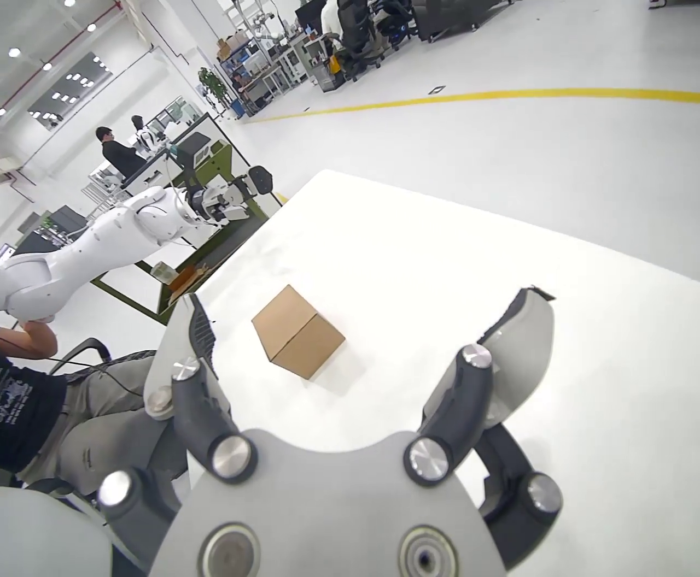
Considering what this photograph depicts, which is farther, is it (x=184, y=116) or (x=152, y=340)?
(x=184, y=116)

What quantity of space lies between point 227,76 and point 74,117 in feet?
9.09

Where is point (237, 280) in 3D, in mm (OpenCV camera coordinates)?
(-248, 9, 662)

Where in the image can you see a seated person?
(33, 393)

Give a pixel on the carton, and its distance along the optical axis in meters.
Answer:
[299, 333], 0.329 meters

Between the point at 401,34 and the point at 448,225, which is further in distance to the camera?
the point at 401,34

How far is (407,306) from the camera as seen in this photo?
0.36 metres

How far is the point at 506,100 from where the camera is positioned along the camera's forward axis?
1523 millimetres

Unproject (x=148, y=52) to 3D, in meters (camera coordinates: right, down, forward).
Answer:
(-3.485, -4.213, 4.593)

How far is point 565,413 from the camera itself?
0.676ft

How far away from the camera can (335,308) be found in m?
0.43

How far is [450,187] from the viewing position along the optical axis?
52.87 inches

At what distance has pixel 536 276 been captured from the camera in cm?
28.3

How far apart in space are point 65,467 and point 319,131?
3.14 meters

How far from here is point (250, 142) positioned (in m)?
4.17

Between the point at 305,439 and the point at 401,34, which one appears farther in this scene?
the point at 401,34

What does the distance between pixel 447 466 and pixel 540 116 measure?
185.9 cm

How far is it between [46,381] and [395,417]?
96.9cm

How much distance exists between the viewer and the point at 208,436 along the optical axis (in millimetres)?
64
